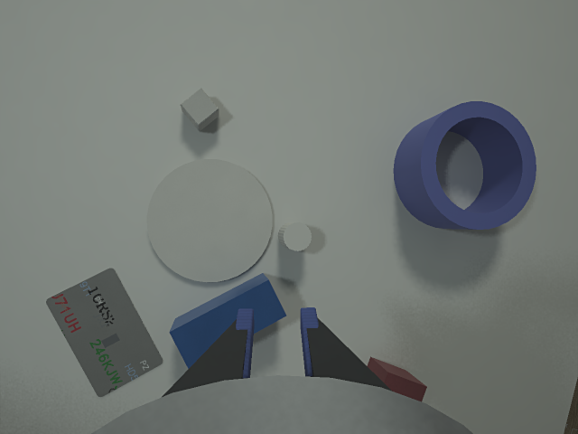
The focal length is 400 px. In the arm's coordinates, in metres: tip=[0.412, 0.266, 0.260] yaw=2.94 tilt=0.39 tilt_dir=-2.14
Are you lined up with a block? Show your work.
Block: pixel (221, 314)
Spot straight below the gripper: (242, 262)
Offset right in the image ~ -0.018 m
Offset up in the image ~ -0.032 m
Image right, in the arm's axes = (cos(yaw), sin(yaw)) = (cos(2.94), sin(2.94)) = (-0.980, 0.200)
Image up, in the arm's axes = (-sin(yaw), cos(yaw)) = (-0.200, -0.980)
Move = offset right * image right + offset up * image up = -0.018 * (-0.980, 0.200) + (-0.032) * (-0.200, -0.980) = (0.024, 0.028) m
New position = tip + move = (0.412, 0.266) + (0.024, 0.028) = (0.436, 0.294) m
Distance to move = sqrt(0.024**2 + 0.028**2) = 0.037 m
Lined up (within 0.02 m)? 0.037 >= 0.02, so no
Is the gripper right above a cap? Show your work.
Cap: pixel (294, 236)
Spot straight below the gripper: (242, 262)
Offset right in the image ~ 0.038 m
Offset up in the image ~ 0.022 m
Image right, in the arm's axes = (cos(yaw), sin(yaw)) = (cos(2.94), sin(2.94)) = (-0.980, 0.200)
Image up, in the arm's axes = (-sin(yaw), cos(yaw)) = (-0.200, -0.980)
Move = offset right * image right + offset up * image up = 0.038 * (-0.980, 0.200) + 0.022 * (-0.200, -0.980) = (-0.042, -0.014) m
New position = tip + move = (0.412, 0.266) + (-0.042, -0.014) = (0.370, 0.252) m
Distance to move = sqrt((-0.042)**2 + (-0.014)**2) = 0.044 m
Lined up (within 0.02 m)? 0.044 >= 0.02, so no
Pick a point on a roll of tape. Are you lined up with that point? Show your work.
Roll of tape: pixel (496, 155)
Spot straight below the gripper: (242, 262)
Offset right in the image ~ 0.220 m
Offset up in the image ~ 0.089 m
Image right, in the arm's axes = (cos(yaw), sin(yaw)) = (cos(2.94), sin(2.94)) = (-0.980, 0.200)
Image up, in the arm's axes = (-sin(yaw), cos(yaw)) = (-0.200, -0.980)
Move = offset right * image right + offset up * image up = 0.220 * (-0.980, 0.200) + 0.089 * (-0.200, -0.980) = (-0.233, -0.043) m
New position = tip + move = (0.412, 0.266) + (-0.233, -0.043) = (0.179, 0.223) m
Distance to move = sqrt((-0.233)**2 + (-0.043)**2) = 0.237 m
Lined up (within 0.02 m)? 0.237 >= 0.02, so no
